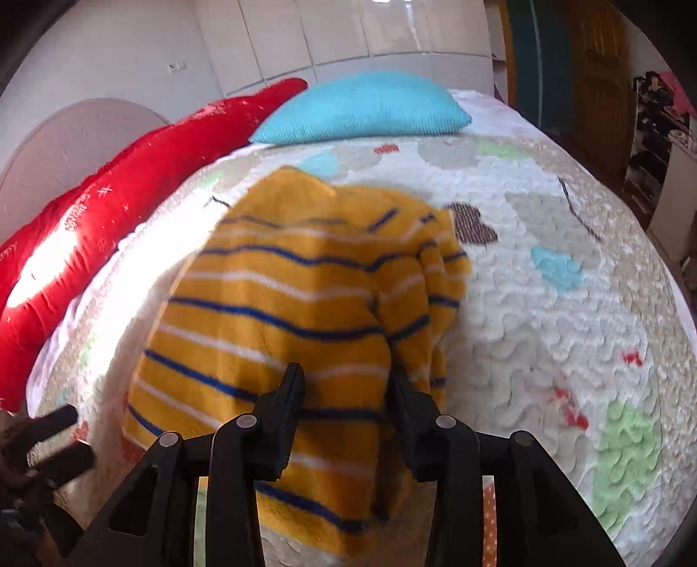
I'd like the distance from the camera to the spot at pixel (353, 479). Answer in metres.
Approx. 0.089 metres.
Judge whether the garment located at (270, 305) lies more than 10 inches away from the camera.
No.
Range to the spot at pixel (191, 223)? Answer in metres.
Approx. 0.390 metres.
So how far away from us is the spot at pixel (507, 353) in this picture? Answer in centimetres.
Approx. 15.1 centimetres.
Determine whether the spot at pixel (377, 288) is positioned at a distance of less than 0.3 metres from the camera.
Yes.
